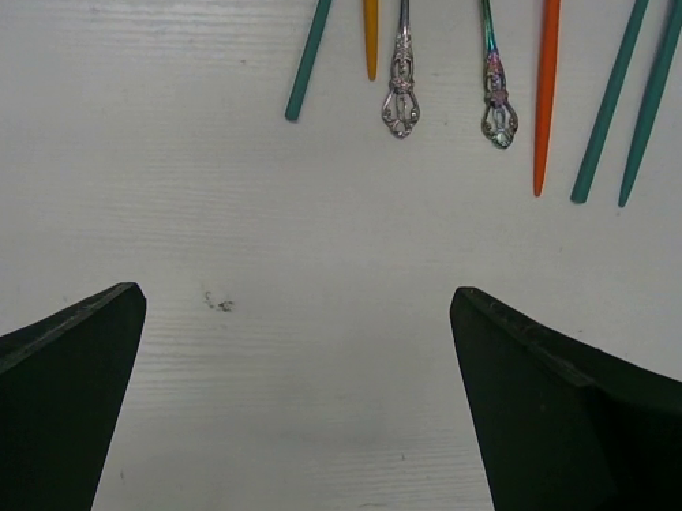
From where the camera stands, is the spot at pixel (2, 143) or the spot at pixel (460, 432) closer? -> the spot at pixel (2, 143)
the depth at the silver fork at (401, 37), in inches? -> about 10.8 inches
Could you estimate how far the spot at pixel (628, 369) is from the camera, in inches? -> about 3.5 inches
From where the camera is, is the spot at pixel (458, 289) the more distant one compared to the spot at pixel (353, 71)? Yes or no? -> no
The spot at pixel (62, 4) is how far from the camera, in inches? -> about 9.7 inches
